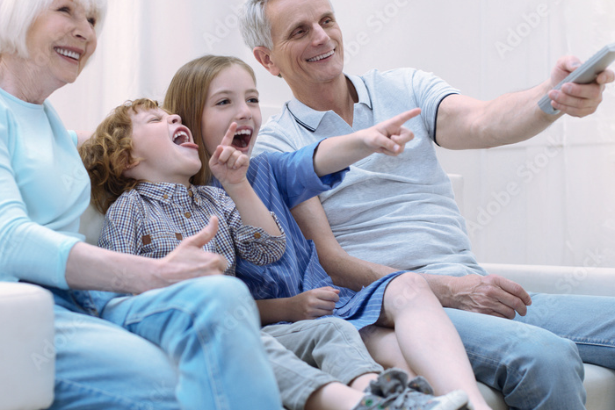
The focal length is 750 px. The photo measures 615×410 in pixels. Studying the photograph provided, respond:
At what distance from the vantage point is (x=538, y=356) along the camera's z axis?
127 centimetres

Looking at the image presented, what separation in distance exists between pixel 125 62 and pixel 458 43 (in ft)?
4.90

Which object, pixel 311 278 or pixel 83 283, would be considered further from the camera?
pixel 311 278

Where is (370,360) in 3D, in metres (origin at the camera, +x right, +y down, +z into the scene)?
(0.10, 0.24, 1.19)

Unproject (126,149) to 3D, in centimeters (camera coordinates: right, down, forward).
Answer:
(-36, -11, 150)

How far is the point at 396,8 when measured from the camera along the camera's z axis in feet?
9.94

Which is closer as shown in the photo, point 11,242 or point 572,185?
point 11,242

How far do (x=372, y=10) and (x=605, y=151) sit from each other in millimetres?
1030

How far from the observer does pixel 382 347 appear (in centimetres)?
135

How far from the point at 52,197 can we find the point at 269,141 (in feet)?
2.06

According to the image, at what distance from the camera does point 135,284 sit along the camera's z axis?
3.56 feet

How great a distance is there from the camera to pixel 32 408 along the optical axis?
0.99m

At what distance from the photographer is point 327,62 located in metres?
1.81

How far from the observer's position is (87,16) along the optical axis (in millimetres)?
1367

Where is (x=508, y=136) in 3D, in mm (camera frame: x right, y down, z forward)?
(439, -150, 1643)

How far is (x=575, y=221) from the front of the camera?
275cm

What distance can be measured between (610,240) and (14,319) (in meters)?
2.22

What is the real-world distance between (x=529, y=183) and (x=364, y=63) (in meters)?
0.80

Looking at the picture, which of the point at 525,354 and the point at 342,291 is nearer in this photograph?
the point at 525,354

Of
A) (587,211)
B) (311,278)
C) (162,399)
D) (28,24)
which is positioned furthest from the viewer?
(587,211)

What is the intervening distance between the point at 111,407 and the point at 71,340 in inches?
4.4

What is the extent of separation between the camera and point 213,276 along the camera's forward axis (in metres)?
1.05

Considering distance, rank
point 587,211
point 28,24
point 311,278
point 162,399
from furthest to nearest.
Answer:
point 587,211 → point 311,278 → point 28,24 → point 162,399
